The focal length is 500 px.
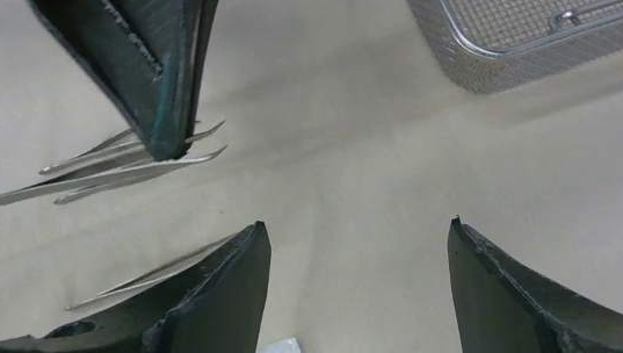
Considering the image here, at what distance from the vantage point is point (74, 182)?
32.9 centimetres

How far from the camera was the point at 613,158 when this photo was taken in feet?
1.00

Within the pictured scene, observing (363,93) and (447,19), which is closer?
(447,19)

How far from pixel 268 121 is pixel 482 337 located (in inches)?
9.63

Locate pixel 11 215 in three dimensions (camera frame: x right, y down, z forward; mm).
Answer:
(-183, 24, 326)

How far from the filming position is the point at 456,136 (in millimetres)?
317

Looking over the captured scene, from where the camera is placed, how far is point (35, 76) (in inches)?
13.99

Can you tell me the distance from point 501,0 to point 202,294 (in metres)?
0.33

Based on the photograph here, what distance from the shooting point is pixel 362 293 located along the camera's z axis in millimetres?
293

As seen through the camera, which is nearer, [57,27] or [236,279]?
[236,279]

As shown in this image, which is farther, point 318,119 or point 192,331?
point 318,119

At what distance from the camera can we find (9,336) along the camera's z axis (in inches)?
11.96

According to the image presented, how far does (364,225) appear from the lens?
305 mm

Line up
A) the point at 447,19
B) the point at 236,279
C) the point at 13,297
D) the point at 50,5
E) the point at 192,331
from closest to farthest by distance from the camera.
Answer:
the point at 192,331 < the point at 236,279 < the point at 50,5 < the point at 447,19 < the point at 13,297

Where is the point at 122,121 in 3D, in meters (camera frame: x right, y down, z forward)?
(-0.122, -0.036, 0.340)

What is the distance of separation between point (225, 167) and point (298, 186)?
0.05 m

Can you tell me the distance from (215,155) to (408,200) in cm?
12.6

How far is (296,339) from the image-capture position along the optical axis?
28.9cm

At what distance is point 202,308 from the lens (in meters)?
0.09

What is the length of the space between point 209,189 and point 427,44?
175 millimetres

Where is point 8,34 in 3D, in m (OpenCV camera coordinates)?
(-0.208, -0.098, 0.367)

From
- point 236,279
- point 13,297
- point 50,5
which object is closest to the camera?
point 236,279
